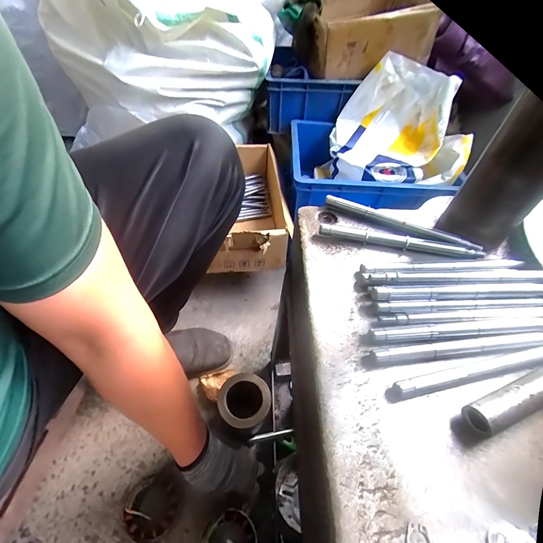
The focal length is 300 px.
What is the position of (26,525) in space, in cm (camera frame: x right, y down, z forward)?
(-39.7, 41.1, 48.7)

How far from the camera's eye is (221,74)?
2.471ft

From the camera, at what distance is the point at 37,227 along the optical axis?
20.7 centimetres

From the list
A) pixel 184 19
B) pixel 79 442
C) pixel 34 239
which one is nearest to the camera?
pixel 34 239

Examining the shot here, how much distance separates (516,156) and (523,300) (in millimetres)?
126

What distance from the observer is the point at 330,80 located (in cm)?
73.0

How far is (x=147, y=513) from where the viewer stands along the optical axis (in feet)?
1.587

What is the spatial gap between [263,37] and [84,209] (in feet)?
2.361

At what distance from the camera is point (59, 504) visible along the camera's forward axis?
506 mm

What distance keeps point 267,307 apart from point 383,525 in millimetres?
608

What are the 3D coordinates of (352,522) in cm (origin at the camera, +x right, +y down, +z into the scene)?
(4.6, 14.2, 17.1)

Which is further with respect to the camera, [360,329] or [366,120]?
[366,120]

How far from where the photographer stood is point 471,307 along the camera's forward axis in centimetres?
25.5

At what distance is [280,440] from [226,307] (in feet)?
1.083

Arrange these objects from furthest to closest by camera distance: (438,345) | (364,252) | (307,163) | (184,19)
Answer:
(307,163), (184,19), (364,252), (438,345)

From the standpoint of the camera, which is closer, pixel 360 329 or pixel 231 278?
pixel 360 329

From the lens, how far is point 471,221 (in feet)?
0.976

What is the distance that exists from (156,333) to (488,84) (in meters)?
1.081

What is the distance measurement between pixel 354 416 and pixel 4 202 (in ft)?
0.861

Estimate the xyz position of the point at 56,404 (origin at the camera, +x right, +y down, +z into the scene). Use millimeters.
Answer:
(-252, 155, 351)

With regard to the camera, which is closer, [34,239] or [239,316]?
[34,239]

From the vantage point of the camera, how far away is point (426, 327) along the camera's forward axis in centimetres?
24.1

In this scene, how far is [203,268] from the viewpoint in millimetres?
467
